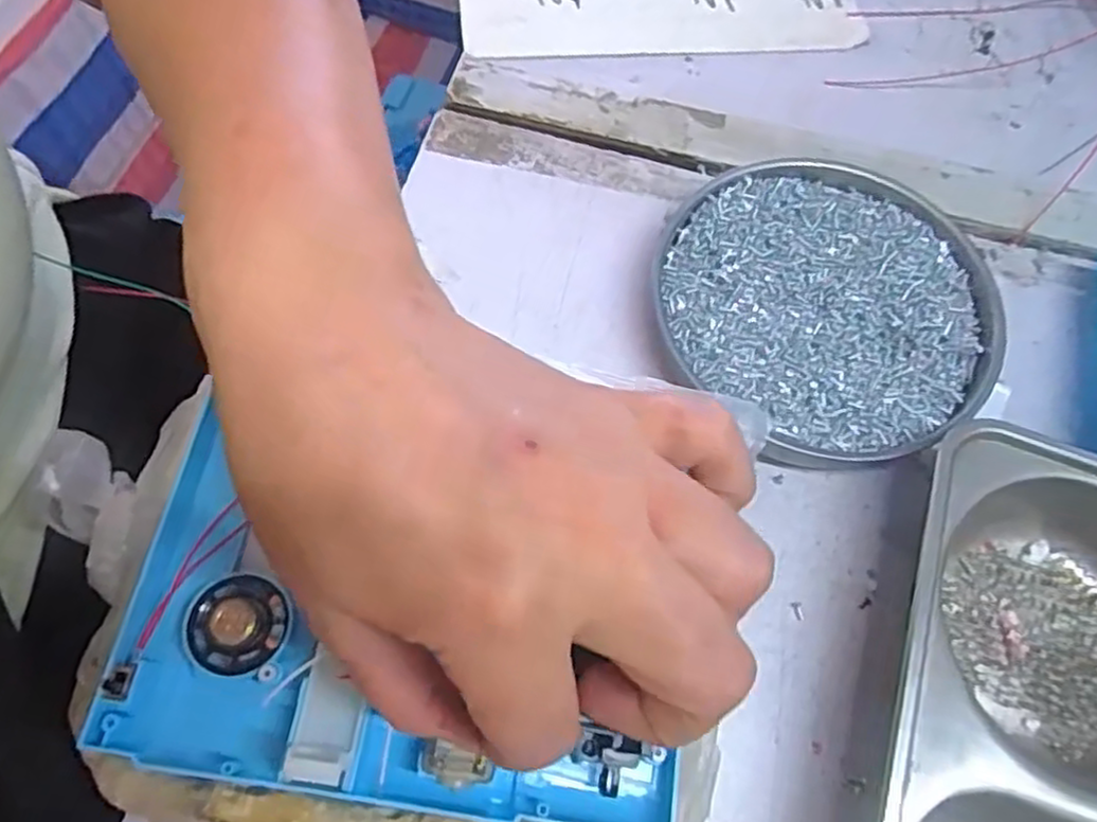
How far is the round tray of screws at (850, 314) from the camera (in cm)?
30.7
